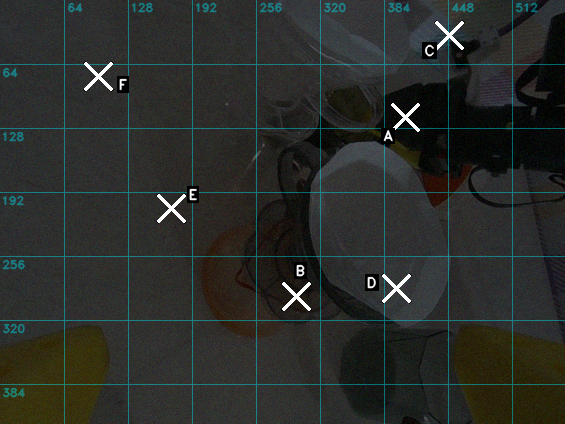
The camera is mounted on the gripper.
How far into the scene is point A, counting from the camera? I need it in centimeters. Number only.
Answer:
32.8
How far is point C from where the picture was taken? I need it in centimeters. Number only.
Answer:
64.9
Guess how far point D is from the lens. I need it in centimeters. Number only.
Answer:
21.3
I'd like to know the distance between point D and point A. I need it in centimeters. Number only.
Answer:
18.6
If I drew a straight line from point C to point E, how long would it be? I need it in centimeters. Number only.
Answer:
63.2
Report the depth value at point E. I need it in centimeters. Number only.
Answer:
31.3
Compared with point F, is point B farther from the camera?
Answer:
no
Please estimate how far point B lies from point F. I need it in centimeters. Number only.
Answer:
26.3
